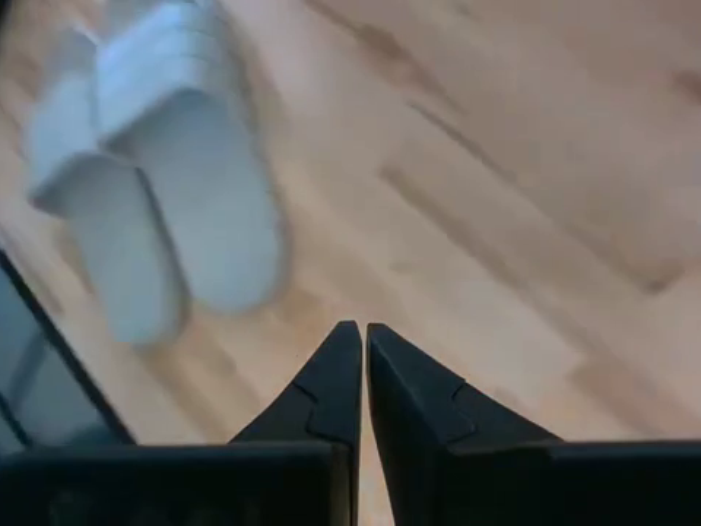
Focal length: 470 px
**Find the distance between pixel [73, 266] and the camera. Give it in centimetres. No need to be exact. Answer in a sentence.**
Pixel [73, 266] lies at roughly 43cm from the camera.

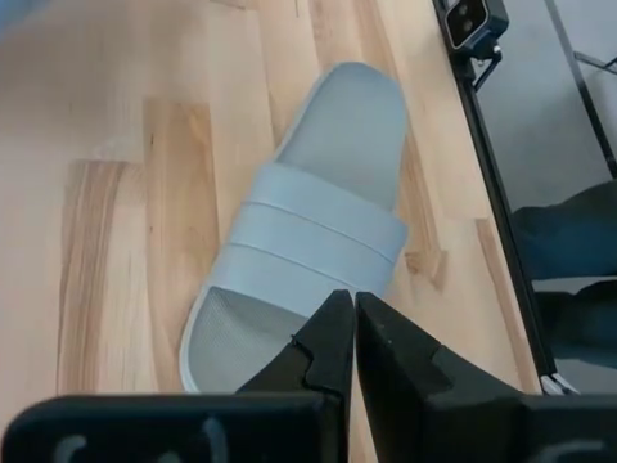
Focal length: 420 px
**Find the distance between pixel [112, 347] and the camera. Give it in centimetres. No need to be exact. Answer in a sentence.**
Pixel [112, 347] lies at roughly 23cm from the camera.

